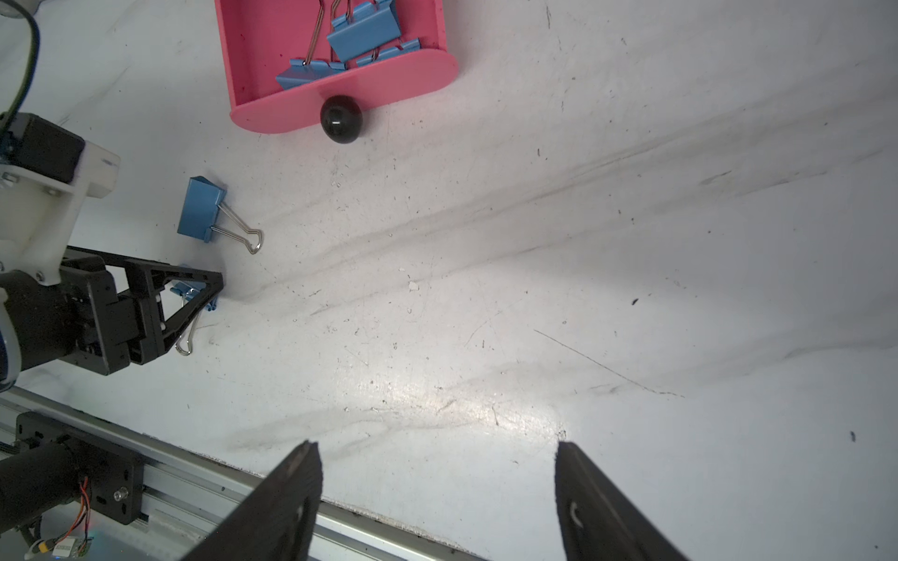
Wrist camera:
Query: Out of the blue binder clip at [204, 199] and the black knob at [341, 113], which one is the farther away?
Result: blue binder clip
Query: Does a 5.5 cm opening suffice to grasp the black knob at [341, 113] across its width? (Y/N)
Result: Y.
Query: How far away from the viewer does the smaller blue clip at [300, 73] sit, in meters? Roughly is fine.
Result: 0.25
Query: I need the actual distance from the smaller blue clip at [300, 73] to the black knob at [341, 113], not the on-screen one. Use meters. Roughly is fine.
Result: 0.06
